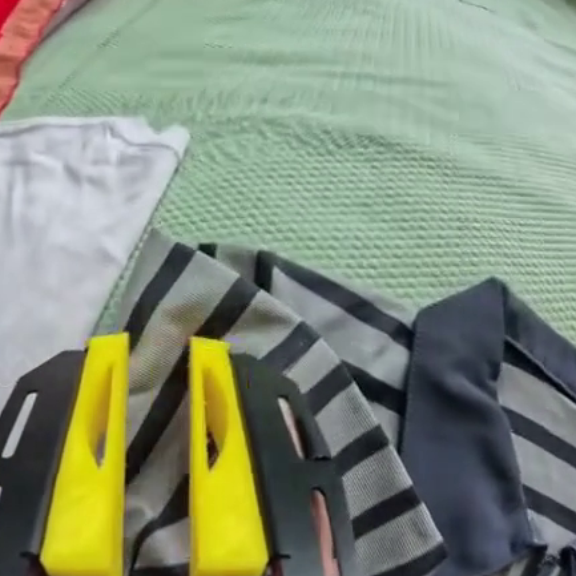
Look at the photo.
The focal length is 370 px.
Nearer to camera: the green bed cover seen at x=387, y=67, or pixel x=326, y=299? pixel x=326, y=299
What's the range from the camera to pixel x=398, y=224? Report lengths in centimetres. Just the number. 26.4
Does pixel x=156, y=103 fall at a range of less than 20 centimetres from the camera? nope
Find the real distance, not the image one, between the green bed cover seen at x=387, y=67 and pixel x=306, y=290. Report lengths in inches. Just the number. 11.2
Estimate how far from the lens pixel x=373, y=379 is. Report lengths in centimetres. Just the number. 20.6
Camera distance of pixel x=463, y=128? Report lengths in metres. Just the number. 0.323
